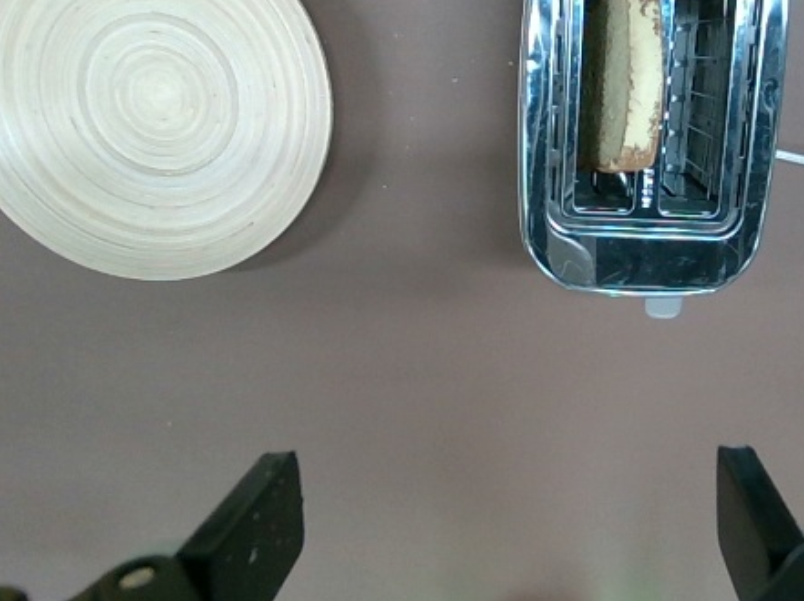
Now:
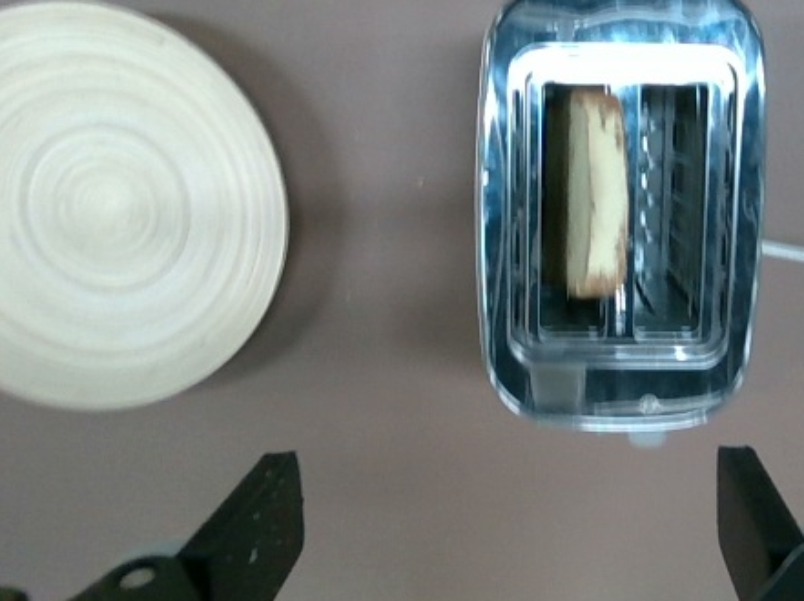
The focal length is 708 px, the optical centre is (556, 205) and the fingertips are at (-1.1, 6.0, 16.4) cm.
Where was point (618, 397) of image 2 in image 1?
[641, 268]
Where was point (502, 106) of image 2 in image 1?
out of view
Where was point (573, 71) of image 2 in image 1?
out of view
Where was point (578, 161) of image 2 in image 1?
[617, 46]
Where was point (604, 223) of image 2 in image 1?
[641, 99]
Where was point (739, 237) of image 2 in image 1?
[758, 125]
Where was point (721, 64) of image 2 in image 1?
out of view
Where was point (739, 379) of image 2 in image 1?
[750, 259]
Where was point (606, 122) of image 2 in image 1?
[645, 8]
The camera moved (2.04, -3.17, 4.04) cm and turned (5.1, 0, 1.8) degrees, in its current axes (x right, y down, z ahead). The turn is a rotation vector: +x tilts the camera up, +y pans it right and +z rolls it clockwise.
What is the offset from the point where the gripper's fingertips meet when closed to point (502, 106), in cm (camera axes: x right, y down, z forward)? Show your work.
In image 1: out of view, so can't triangulate
Depth: about 37.0 cm
Right of the camera = (x - centre x) * depth / focal length = (502 - 556) * 37.0 / 708 = -2.8 cm
Down from the camera = (y - centre y) * depth / focal length = (106 - 205) * 37.0 / 708 = -5.2 cm
Offset = (right, down, depth) - fingertips = (-2.8, -5.2, 37.0) - (-1.1, 6.0, 16.4) = (-1.7, -11.2, 20.6) cm
Would the fingertips close on that exact spot? no
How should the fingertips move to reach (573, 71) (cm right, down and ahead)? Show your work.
In image 1: out of view, so can't triangulate
Depth: about 36.7 cm
Right of the camera = (x - centre x) * depth / focal length = (573 - 556) * 36.7 / 708 = 0.9 cm
Down from the camera = (y - centre y) * depth / focal length = (71 - 205) * 36.7 / 708 = -6.9 cm
Offset = (right, down, depth) - fingertips = (0.9, -6.9, 36.7) - (-1.1, 6.0, 16.4) = (2.0, -12.9, 20.3) cm
Would the fingertips close on that exact spot? no
